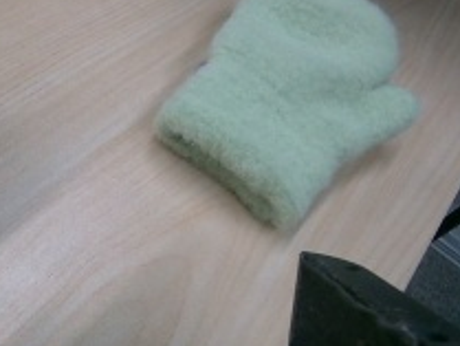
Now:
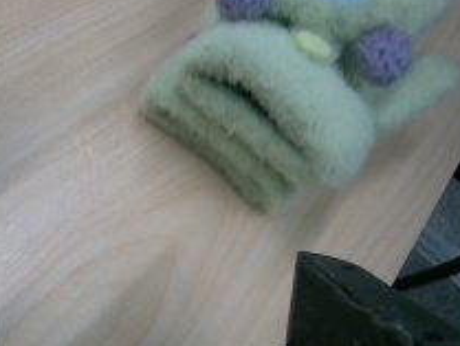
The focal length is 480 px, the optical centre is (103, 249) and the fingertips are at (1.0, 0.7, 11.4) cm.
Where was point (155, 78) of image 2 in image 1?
[167, 105]
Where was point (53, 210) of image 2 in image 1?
[76, 234]
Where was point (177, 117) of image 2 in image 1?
[189, 141]
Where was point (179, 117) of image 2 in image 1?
[191, 141]
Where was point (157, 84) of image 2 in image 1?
[169, 111]
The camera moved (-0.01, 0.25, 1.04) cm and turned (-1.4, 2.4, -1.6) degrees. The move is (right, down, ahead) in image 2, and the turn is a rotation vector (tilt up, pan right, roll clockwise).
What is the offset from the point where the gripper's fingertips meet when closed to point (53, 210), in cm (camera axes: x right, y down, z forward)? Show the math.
Match in image 1: (76, 234)
Lens distortion: small
With the camera's turn undone = (76, 234) rotated by (1.4, -2.4, 1.6) degrees = (56, 221)
Disparity in y = 221 − 210 = 11 px
Pixels from centre = 221 − 249 = -28 px
Depth = (focal length × move down − pixels from centre × move ahead) ÷ disparity = (480 × 0.25 − (-28) × 1.04) ÷ 11 = (120 − (-29.12)) ÷ 11 = 149.12 ÷ 11 = 13.6 cm
Right of the camera = (x − centre x) × depth ÷ focal length = (53 − 103) × 13.6 ÷ 480 = -1.4 cm
Down from the camera = (y − centre y) × depth ÷ focal length = (210 − 249) × 13.6 ÷ 480 = -1.1 cm
From the fingertips = (right, down, depth) − fingertips = (-1.4, -1.1, 13.6) − (1.0, 0.7, 11.4) = (-2.4, -1.8, 2.2) cm
Between the fingers? no
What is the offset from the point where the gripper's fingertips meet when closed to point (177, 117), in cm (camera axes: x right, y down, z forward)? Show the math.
Match in image 1: (189, 141)
Lens distortion: small, but the shift is too small to rely on once the turn is undone
Estimated depth ≈ 15.3 cm
Right of the camera = (x − centre x) × depth ÷ focal length = (177 − 103) × 15.3 ÷ 480 = 2.4 cm
Down from the camera = (y − centre y) × depth ÷ focal length = (117 − 249) × 15.3 ÷ 480 = -4.2 cm
From the fingertips = (right, down, depth) − fingertips = (2.4, -4.2, 15.3) − (1.0, 0.7, 11.4) = (1.4, -4.9, 3.9) cm
Between the fingers? no
